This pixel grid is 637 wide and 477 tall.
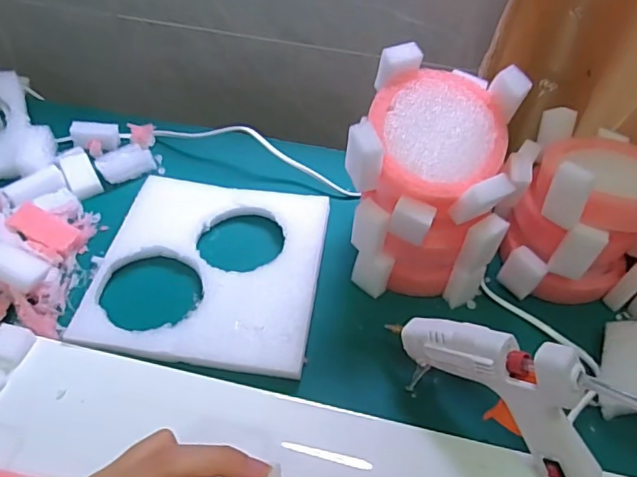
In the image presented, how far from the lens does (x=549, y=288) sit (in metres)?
0.456

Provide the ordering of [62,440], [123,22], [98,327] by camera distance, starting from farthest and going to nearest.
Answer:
[123,22]
[98,327]
[62,440]

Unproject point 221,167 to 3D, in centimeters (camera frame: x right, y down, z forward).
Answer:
(-10.2, -7.4, 56.4)

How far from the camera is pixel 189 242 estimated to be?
46.6 cm

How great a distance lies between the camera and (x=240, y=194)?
0.505 m

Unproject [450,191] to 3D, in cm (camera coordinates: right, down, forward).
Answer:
(9.0, -3.2, 36.6)

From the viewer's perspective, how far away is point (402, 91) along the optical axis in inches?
15.04

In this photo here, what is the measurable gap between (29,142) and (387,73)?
0.356 metres

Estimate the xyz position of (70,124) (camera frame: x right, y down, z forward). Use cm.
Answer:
(-25.0, -11.5, 54.2)

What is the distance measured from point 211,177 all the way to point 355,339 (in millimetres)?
237

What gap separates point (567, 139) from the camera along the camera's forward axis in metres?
0.451

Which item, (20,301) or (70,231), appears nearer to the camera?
(20,301)

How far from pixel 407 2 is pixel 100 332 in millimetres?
445

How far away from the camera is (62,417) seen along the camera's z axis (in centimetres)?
36.3

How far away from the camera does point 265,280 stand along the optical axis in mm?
436

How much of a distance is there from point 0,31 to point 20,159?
34.6 centimetres

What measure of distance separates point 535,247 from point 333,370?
0.631 ft

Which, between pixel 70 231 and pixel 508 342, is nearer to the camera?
pixel 508 342

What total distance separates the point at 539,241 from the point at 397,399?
0.172 m

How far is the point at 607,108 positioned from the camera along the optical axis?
0.490m

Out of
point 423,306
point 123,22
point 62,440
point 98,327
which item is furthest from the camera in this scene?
point 123,22

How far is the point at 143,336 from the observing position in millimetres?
401

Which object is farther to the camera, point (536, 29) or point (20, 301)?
point (536, 29)
